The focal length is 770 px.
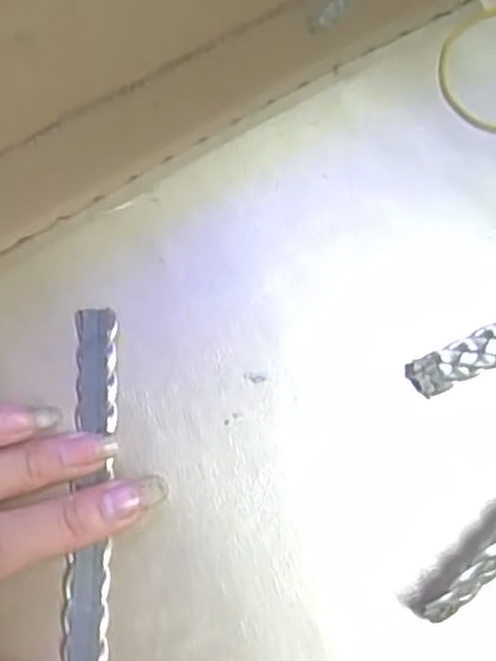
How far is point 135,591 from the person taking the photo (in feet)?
0.736

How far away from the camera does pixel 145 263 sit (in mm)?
243

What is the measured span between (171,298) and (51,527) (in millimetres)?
77

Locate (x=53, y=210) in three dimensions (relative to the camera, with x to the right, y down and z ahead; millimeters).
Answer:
(-62, -39, 245)

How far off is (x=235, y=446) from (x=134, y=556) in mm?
43

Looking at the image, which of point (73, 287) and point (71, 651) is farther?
point (73, 287)

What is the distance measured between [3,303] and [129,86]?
0.261 ft

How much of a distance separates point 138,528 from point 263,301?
0.078 meters

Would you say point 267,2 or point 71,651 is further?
point 267,2

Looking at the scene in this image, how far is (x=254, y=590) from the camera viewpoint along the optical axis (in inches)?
8.83

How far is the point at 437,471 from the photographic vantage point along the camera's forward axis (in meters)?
0.237

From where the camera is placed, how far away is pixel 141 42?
23.0 centimetres

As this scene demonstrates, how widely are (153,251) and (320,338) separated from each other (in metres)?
0.059

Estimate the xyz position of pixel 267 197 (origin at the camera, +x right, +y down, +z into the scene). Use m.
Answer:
(0.006, -0.043, 0.247)

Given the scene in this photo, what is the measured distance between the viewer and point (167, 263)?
9.57 inches

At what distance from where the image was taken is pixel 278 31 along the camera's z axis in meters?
0.247

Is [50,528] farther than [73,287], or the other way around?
[73,287]

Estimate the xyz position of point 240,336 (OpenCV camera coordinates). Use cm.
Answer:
(-0.2, 0.2, 23.9)

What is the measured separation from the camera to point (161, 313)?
240 mm

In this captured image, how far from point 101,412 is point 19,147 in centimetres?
8.6

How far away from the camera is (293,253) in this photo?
0.799 ft
